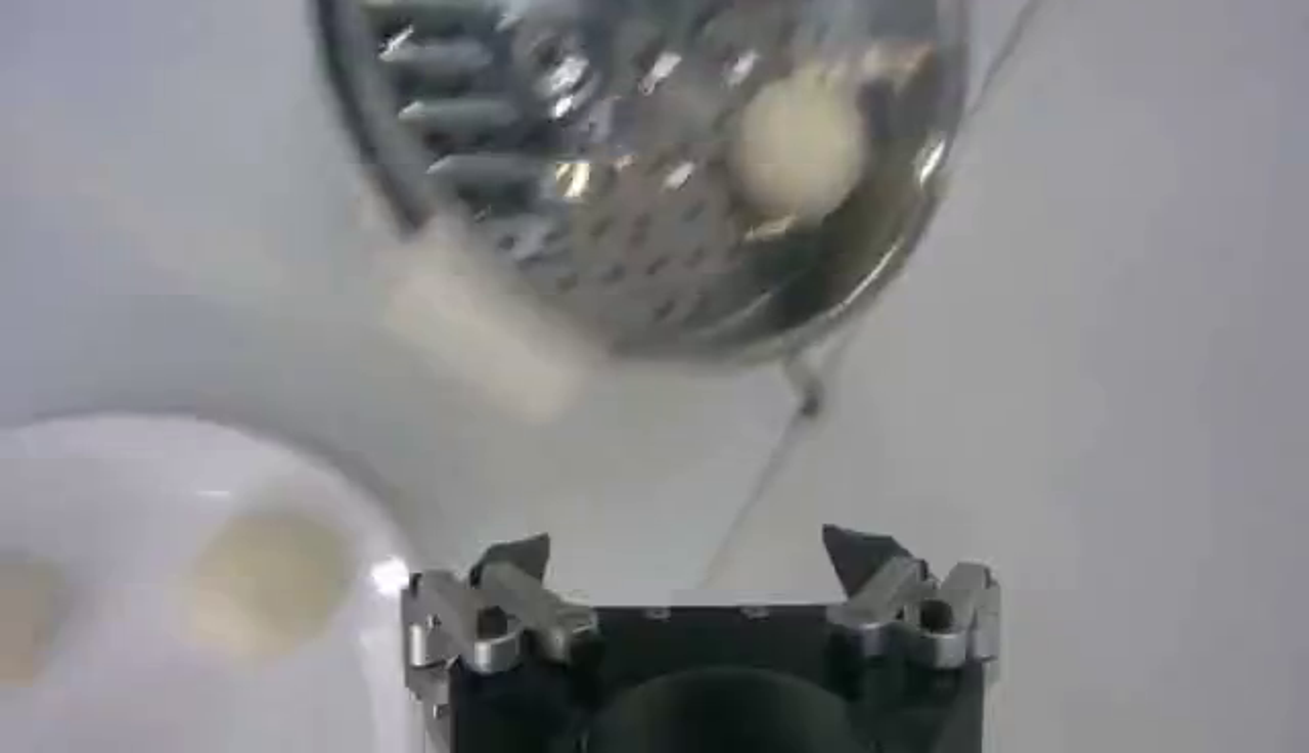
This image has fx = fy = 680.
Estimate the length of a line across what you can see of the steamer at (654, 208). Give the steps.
Physical span ~ 26.2 cm
Edge pixels: (391, 208), (935, 208)
Apparent span = 935 - 391 = 544 px
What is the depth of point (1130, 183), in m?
0.51
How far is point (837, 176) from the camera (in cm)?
36.0
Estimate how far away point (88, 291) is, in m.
0.34
